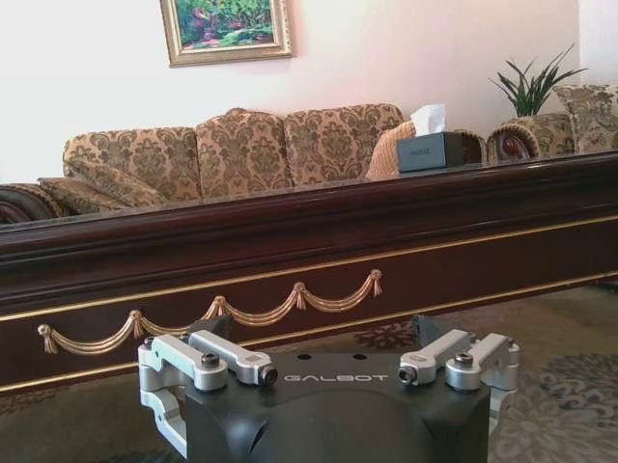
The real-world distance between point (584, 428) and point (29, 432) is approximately one hundred twenty-two centimetres.
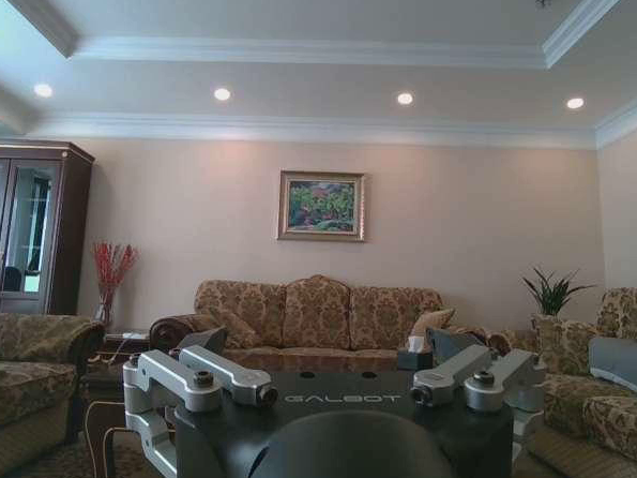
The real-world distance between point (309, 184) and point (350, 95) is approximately eighty-five centimetres.
